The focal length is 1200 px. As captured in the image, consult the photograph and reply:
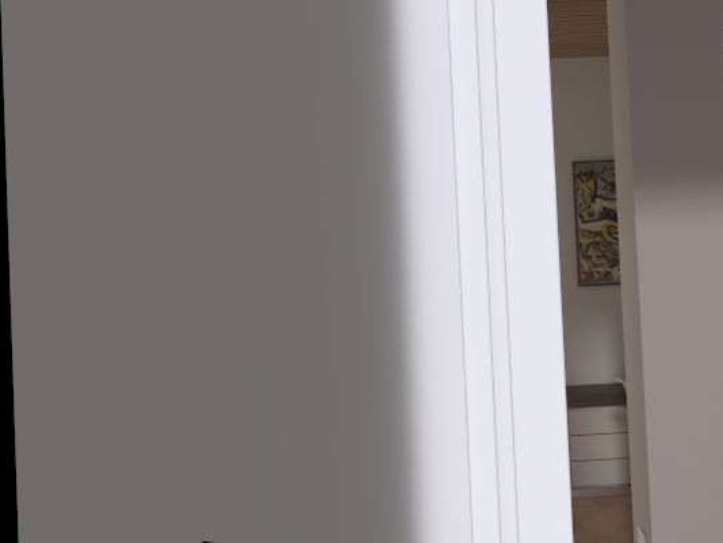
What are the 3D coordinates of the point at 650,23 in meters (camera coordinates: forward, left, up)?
(4.67, -1.15, 0.99)

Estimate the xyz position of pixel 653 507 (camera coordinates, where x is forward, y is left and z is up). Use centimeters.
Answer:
(468, -114, -93)

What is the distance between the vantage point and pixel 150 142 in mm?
1272

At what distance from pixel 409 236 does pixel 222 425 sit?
0.28 metres

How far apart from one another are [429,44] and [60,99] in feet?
1.28

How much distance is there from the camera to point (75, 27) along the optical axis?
4.18 ft

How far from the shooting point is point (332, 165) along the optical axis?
1.27 m

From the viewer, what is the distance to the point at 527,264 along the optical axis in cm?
129

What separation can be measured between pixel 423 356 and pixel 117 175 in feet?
1.22

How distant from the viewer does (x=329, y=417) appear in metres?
1.27

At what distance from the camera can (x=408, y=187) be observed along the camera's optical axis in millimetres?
1262

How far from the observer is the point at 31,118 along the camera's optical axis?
128 centimetres

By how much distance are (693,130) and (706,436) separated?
3.98 feet

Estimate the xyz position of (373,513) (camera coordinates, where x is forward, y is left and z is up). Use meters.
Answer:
(1.27, -0.01, -0.25)

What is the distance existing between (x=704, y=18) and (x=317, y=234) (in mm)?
3799

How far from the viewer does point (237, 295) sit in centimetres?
127

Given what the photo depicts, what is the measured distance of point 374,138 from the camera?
126 centimetres

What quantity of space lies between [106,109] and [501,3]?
43 centimetres
